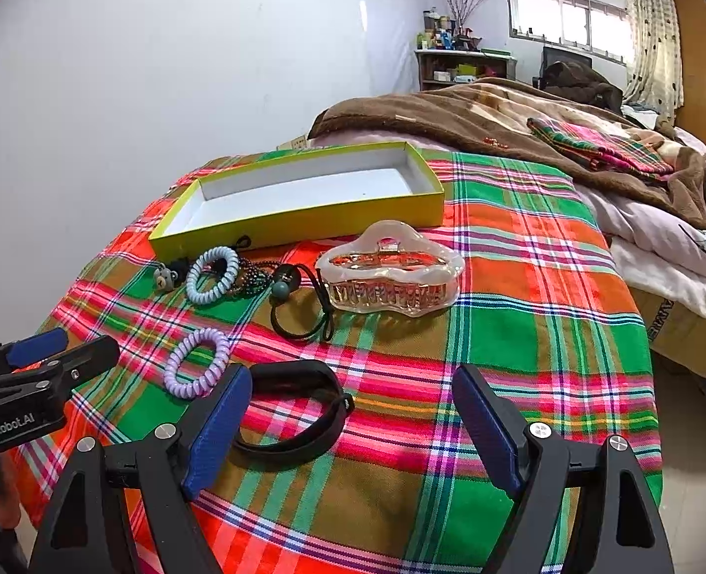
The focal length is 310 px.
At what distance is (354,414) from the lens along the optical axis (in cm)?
14.7

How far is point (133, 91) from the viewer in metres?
0.610

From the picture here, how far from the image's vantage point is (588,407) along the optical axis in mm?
122

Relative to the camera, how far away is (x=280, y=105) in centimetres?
111.9

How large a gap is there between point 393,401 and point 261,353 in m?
0.084

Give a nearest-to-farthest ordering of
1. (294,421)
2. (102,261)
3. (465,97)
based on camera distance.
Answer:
(294,421) < (102,261) < (465,97)

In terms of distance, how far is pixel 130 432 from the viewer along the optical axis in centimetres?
13.7

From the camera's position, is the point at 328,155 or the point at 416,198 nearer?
the point at 416,198

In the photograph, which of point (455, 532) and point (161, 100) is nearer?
point (455, 532)

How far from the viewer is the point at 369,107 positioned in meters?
0.557

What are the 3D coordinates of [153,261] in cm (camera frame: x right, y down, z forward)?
(-21.6, -2.8, 28.0)

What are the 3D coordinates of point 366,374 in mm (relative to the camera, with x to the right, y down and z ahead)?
(7, 48, 164)

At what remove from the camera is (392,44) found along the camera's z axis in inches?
60.73

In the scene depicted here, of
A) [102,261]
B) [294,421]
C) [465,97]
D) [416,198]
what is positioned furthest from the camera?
[465,97]

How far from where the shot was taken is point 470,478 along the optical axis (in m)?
0.111

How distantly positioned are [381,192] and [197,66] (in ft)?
3.203

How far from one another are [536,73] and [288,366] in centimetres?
272.4

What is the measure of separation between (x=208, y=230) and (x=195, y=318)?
81mm

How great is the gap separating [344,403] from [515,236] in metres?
0.200

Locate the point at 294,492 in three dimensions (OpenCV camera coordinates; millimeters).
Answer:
(-27, 96, 117)

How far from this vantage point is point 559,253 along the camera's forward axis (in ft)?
0.700

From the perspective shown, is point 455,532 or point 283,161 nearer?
point 455,532

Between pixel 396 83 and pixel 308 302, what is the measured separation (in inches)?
82.84
